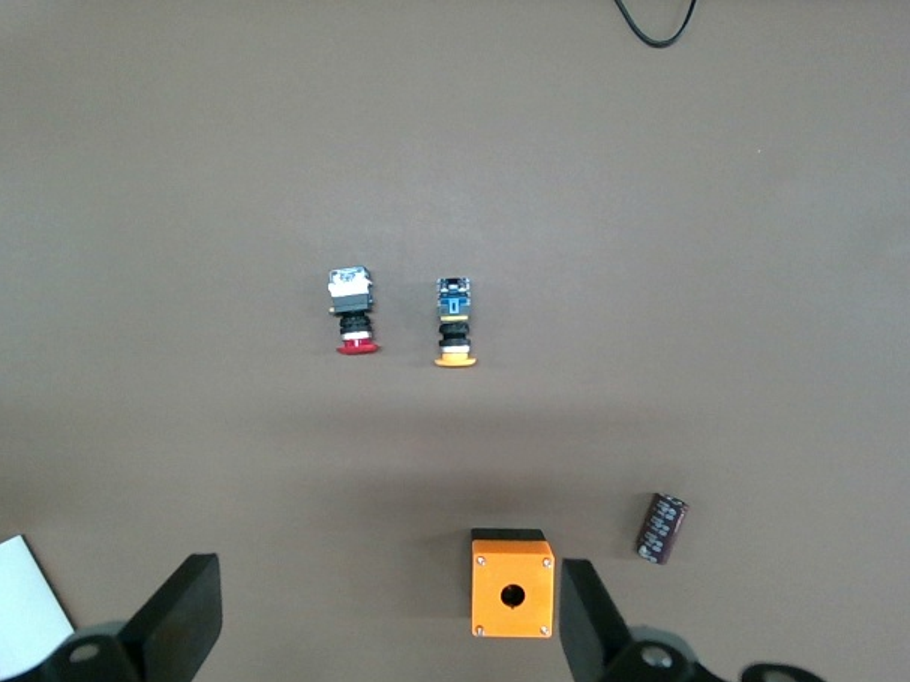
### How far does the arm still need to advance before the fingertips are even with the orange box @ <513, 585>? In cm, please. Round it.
Roughly 34 cm

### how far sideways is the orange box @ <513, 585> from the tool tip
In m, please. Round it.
0.09 m to the right

